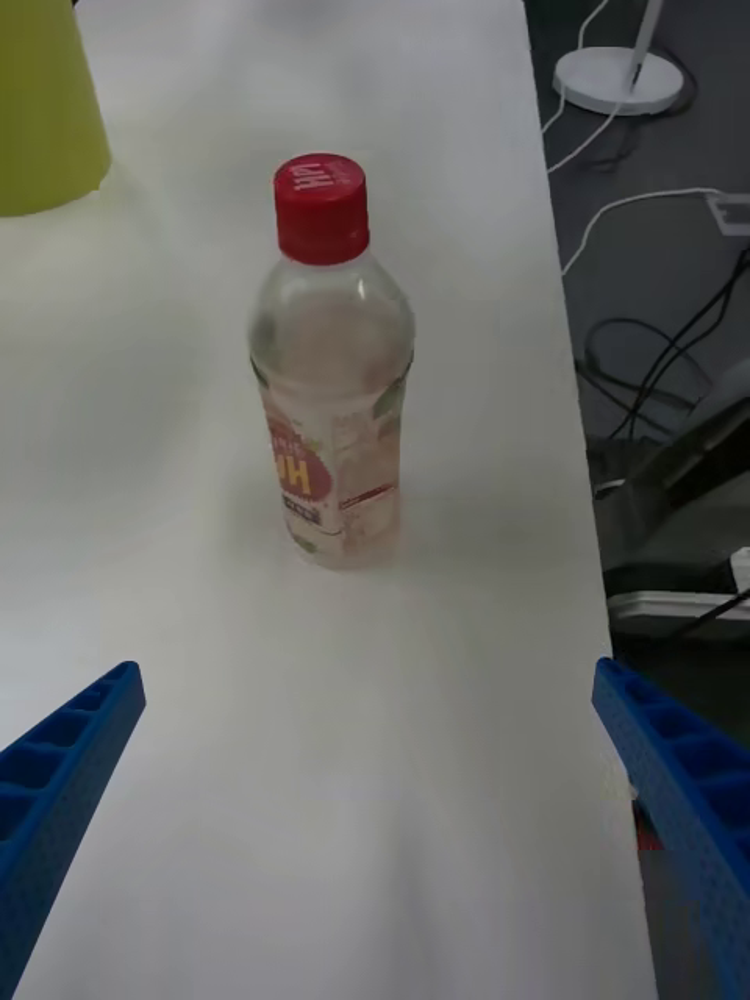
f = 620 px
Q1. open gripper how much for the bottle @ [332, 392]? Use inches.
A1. 2.5in.

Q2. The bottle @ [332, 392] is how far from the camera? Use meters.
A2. 0.233m.

